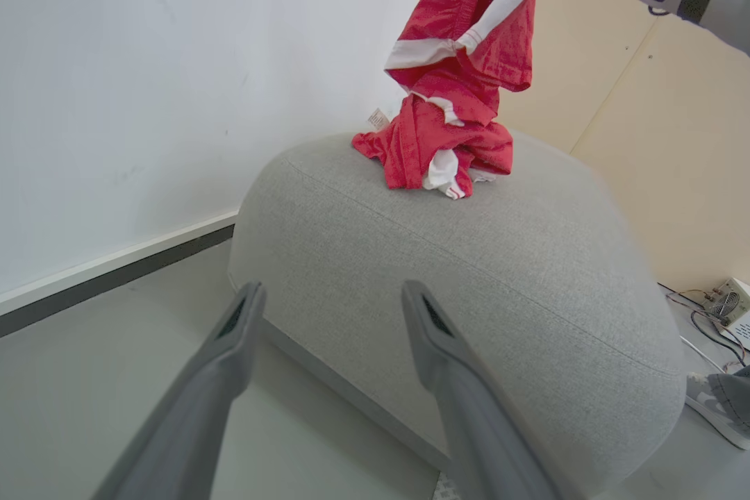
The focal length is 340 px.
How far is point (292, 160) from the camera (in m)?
0.431
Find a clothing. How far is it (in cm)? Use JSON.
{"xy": [435, 149], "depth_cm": 37.2}
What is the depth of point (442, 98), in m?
0.394
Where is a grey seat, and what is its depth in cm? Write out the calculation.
Location: (471, 263)
Edge pixels: (290, 149), (667, 437)
Apparent size = sqrt((667 - 290)**2 + (437 - 149)**2) = 474 px
Physical size ~ 51.2 cm
Depth = focal length * physical size / apparent size = 340 * 51.2 / 474 = 36.7 cm
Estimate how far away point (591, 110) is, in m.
1.246
